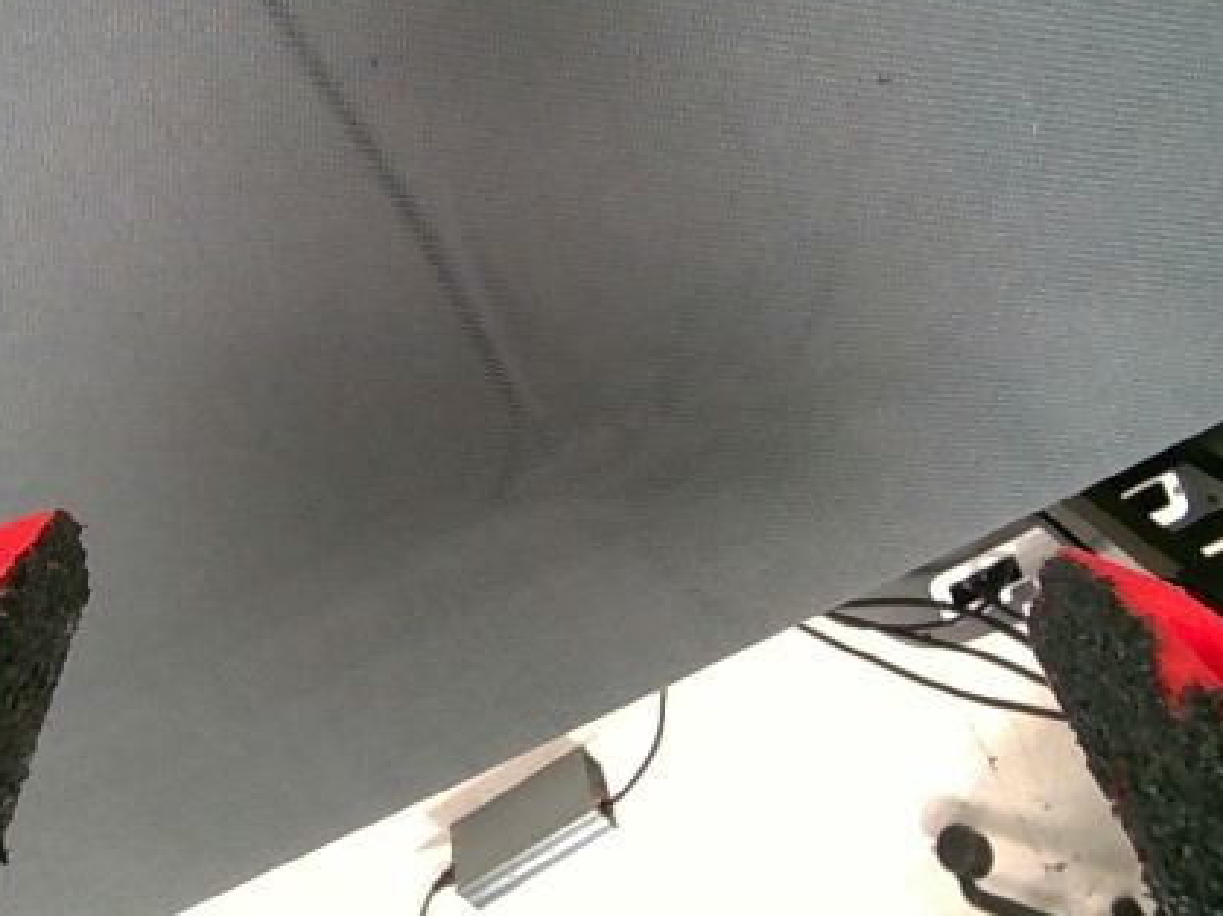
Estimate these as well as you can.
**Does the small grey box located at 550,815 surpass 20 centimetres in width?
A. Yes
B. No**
B

